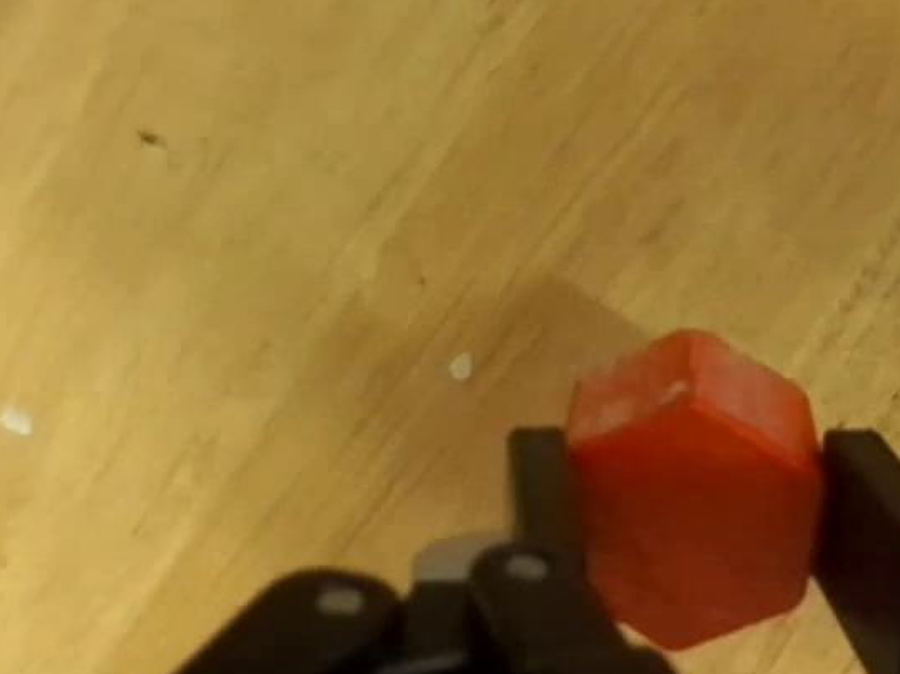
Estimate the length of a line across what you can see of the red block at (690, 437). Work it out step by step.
True span ≈ 4.4 cm
Endpoints: (672, 331), (725, 634)
Apparent span = √((725 - 672)² + (634 - 331)²) = 308 px
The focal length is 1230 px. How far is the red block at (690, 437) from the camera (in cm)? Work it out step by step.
Distance from the camera = focal length × true span / apparent span = 1230 × 4.4 / 308 = 17.6 cm
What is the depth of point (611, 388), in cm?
18.0
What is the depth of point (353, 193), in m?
0.227
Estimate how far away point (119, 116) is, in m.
0.223
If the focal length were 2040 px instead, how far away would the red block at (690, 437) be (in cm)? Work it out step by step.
Distance from the camera = focal length × true span / apparent span = 2040 × 4.4 / 308 = 29.1 cm
